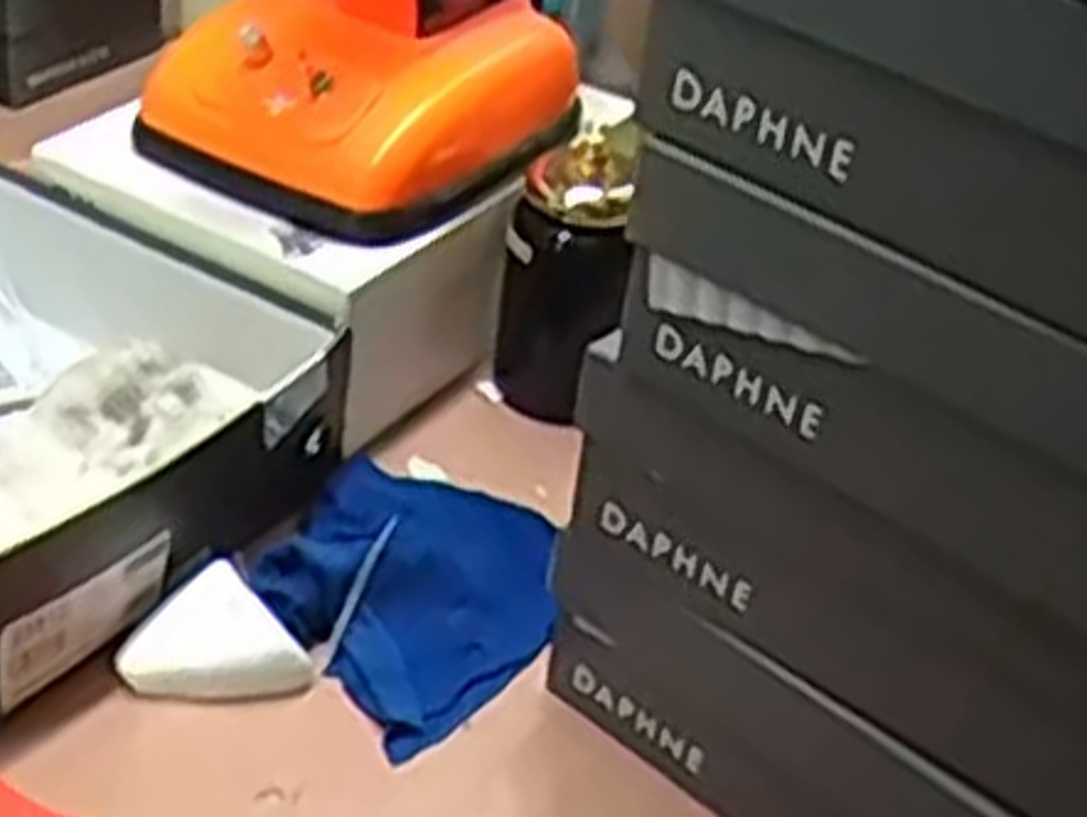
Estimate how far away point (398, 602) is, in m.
0.818
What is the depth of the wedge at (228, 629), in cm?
78.5
